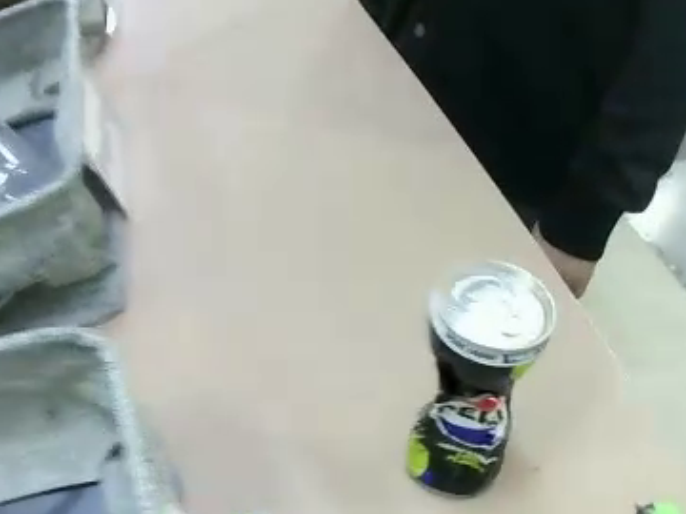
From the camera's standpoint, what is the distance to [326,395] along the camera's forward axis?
0.403m

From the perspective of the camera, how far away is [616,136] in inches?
22.66

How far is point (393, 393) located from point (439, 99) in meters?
0.404

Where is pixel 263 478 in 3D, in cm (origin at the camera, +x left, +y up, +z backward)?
(4.5, -12.0, -36.0)

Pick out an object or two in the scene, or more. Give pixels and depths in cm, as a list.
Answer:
- black can (479, 379): 28.4 cm

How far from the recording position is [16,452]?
1.130ft

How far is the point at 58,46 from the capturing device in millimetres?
572

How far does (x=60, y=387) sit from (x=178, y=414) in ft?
0.248

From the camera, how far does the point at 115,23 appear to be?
0.756 metres

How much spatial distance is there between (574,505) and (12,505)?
316 millimetres

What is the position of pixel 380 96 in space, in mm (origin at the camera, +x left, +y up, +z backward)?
(-34, 158, -658)

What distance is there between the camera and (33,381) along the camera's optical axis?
1.089 feet

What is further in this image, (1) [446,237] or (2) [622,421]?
(1) [446,237]

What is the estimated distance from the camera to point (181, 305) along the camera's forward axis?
448 millimetres

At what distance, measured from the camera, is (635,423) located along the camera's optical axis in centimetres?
39.5

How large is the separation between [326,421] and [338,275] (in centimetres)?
12.1

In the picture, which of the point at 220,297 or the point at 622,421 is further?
the point at 220,297

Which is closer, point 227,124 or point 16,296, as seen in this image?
point 16,296
